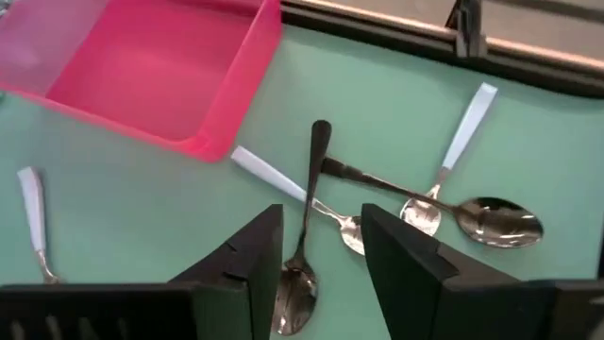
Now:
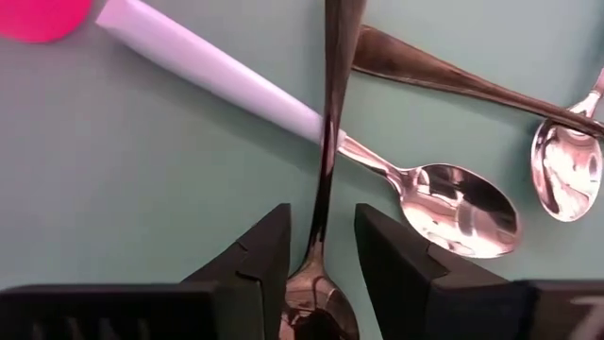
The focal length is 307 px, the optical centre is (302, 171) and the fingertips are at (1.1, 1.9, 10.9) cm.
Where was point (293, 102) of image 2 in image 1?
[295, 186]
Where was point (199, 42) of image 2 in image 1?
[263, 162]
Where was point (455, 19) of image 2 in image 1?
[369, 153]
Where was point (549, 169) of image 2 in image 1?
[408, 218]
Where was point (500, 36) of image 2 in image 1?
[390, 159]
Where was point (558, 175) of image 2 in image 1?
[412, 221]
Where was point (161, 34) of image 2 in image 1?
[251, 160]
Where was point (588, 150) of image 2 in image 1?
[428, 211]
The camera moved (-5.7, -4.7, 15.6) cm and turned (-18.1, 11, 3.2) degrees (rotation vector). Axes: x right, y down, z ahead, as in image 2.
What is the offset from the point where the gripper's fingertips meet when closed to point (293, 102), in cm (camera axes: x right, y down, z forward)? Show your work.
In image 1: (295, 186)
Lens distortion: small
Corrected for the turn = (295, 186) rotated by (18.1, -11, -3.2) degrees = (231, 88)
Parallax in x = 231 - 293 = -62 px
Pixels from centre = 231 - 302 = -71 px
Depth = (focal length * move right - pixels from centre * move ahead) / parallax = (307 * (-5.7) - (-71) * 15.6) / (-62) = (-1749.9 - (-1107.6)) / (-62) = -642.3 / (-62) = 10.4 cm
Right of the camera = (x - centre x) * depth / focal length = (293 - 302) * 10.4 / 307 = -0.3 cm
Down from the camera = (y - centre y) * depth / focal length = (102 - 171) * 10.4 / 307 = -2.3 cm
From the fingertips = (right, down, depth) - fingertips = (-0.3, -2.3, 10.4) - (1.1, 1.9, 10.9) = (-1.4, -4.2, -0.5) cm
If I closed now, would that point be between the fingertips? no
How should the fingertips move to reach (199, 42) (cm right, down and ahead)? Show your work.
In image 1: (263, 162)
Lens distortion: small, but the point shifts too little to triangulate reliably
Estimated depth ≈ 11.0 cm
Right of the camera = (x - centre x) * depth / focal length = (199 - 302) * 11.0 / 307 = -3.7 cm
Down from the camera = (y - centre y) * depth / focal length = (42 - 171) * 11.0 / 307 = -4.6 cm
From the fingertips = (right, down, depth) - fingertips = (-3.7, -4.6, 11.0) - (1.1, 1.9, 10.9) = (-4.8, -6.5, 0.1) cm
If I closed now, would that point be between the fingertips? no
